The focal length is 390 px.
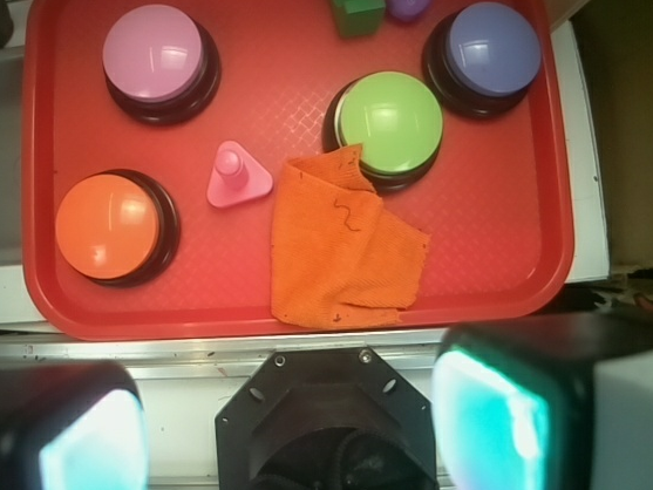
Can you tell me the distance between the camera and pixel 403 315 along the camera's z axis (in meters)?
0.281

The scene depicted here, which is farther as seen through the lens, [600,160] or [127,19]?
[600,160]

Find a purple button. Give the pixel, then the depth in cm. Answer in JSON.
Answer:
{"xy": [491, 48], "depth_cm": 28.1}

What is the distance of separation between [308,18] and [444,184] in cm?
17.0

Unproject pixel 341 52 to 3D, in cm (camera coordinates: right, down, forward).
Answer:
(1.3, -15.2, 30.3)

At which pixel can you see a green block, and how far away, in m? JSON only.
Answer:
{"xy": [351, 2], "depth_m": 0.284}

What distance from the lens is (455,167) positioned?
1.003 feet

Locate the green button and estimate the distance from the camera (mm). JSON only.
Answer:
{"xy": [392, 121], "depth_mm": 267}

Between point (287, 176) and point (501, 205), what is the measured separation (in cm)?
16.9

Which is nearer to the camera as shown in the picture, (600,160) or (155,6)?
(155,6)

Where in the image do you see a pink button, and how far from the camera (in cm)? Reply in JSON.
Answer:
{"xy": [154, 53], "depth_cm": 25.5}

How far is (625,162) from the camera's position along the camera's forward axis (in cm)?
31.7

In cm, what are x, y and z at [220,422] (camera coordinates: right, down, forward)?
(-7.1, 12.1, 25.5)

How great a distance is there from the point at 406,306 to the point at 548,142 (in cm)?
17.4

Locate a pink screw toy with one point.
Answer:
(236, 177)

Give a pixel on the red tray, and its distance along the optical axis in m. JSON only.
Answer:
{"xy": [489, 194], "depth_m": 0.309}

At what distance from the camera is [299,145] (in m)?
0.295

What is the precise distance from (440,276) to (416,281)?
0.027m

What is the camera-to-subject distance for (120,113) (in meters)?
0.280

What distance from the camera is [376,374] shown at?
26.6 centimetres

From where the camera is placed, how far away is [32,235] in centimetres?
25.7

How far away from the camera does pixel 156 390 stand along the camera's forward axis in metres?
0.271
